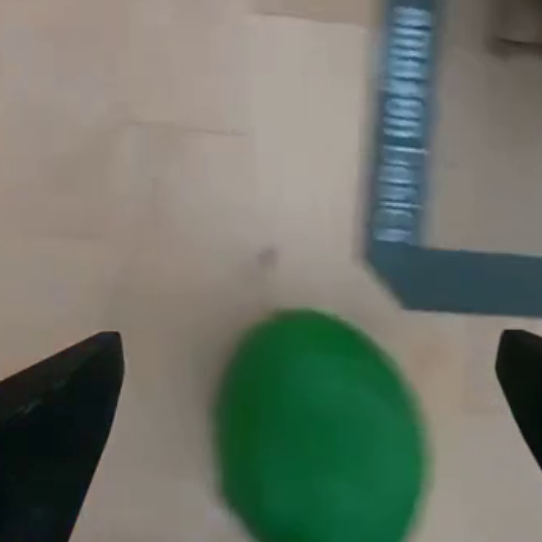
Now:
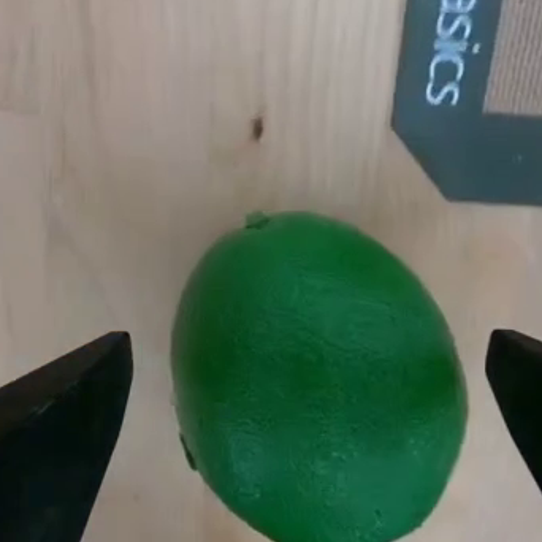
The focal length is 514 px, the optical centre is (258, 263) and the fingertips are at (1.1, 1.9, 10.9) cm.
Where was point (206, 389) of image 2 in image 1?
[237, 438]
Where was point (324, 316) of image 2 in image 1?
[326, 383]
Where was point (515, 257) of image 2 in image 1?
[456, 352]
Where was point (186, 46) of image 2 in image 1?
[219, 204]
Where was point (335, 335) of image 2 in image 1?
[333, 396]
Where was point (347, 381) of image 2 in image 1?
[344, 431]
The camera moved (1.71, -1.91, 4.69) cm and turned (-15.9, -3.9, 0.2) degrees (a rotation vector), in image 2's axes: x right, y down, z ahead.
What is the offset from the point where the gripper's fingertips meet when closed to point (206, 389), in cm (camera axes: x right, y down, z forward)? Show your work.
In image 1: (237, 438)
Lens distortion: small
Without the rotation = (237, 438) rotated by (15.9, 3.9, -0.2) degrees = (273, 289)
Shift in y = 289 - 389 = -100 px
Pixels from centre = 289 - 263 = 26 px
Depth = (focal length * move down - pixels from centre * move ahead) / shift = (514 * (-1.91) - 26 * 4.69) / (-100) = (-981.74 - 121.94) / (-100) = -1103.68 / (-100) = 11.0 cm
Right of the camera = (x - centre x) * depth / focal length = (206 - 258) * 11.0 / 514 = -1.1 cm
Down from the camera = (y - centre y) * depth / focal length = (389 - 263) * 11.0 / 514 = 2.7 cm
From the fingertips = (right, down, depth) - fingertips = (-1.1, 2.7, 11.0) - (1.1, 1.9, 10.9) = (-2.2, 0.8, 0.1) cm
Between the fingers? maybe
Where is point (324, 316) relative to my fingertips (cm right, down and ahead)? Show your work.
In image 1: (326, 383)
Lens distortion: small
Without the rotation = (326, 383) rotated by (15.9, 3.9, -0.2) degrees = (360, 238)
Shift in y = 238 - 316 = -78 px
Pixels from centre = 238 - 263 = -25 px
Depth = (focal length * move down - pixels from centre * move ahead) / shift = (514 * (-1.91) - (-25) * 4.69) / (-78) = (-981.74 - (-117.25)) / (-78) = -864.49 / (-78) = 11.1 cm
Right of the camera = (x - centre x) * depth / focal length = (324 - 258) * 11.1 / 514 = 1.4 cm
Down from the camera = (y - centre y) * depth / focal length = (316 - 263) * 11.1 / 514 = 1.1 cm
From the fingertips = (right, down, depth) - fingertips = (1.4, 1.1, 11.1) - (1.1, 1.9, 10.9) = (0.3, -0.8, 0.2) cm
Between the fingers? yes
